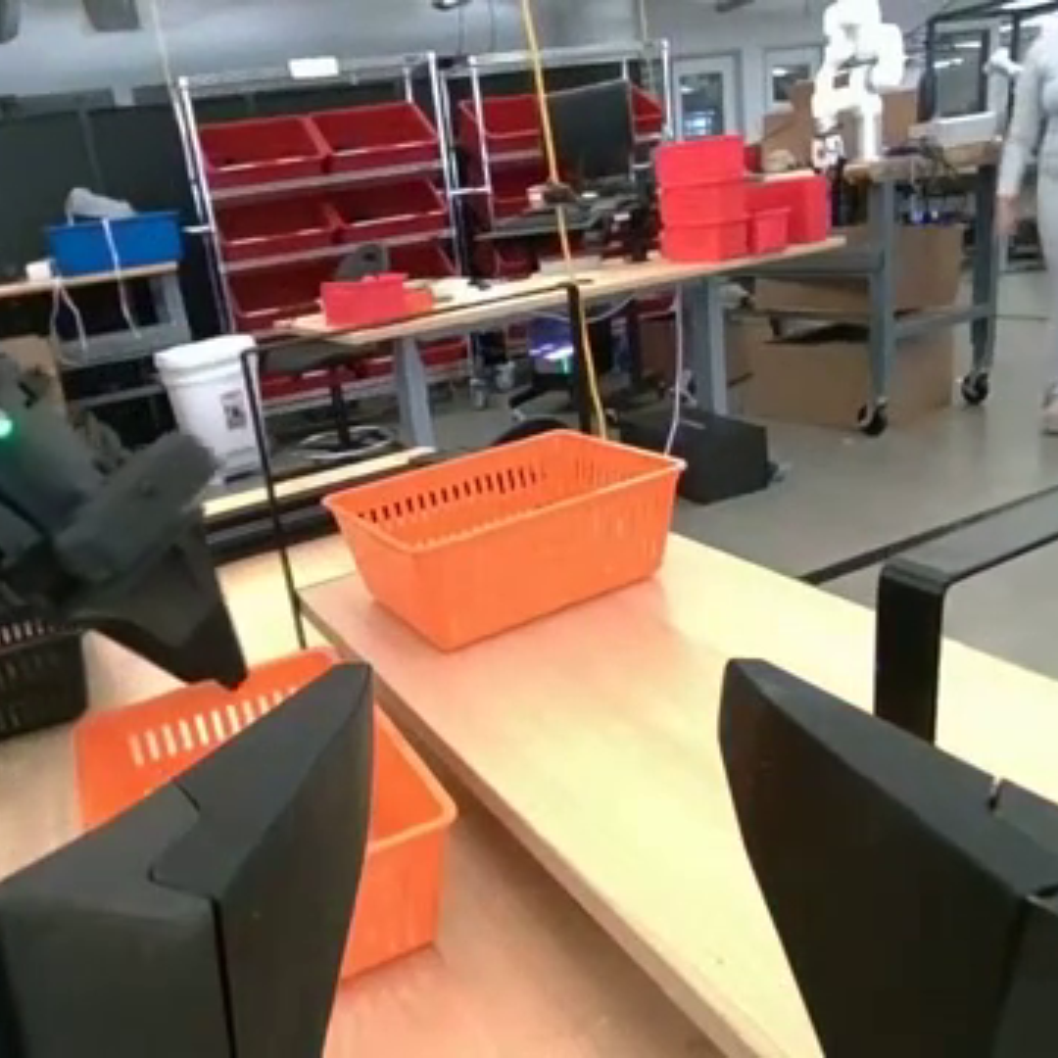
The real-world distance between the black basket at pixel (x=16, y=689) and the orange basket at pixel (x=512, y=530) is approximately twenty-seven centimetres.
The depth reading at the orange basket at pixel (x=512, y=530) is forty-four centimetres.
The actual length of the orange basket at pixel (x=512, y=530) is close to sixteen centimetres.
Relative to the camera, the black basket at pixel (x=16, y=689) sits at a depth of forty-nine centimetres.
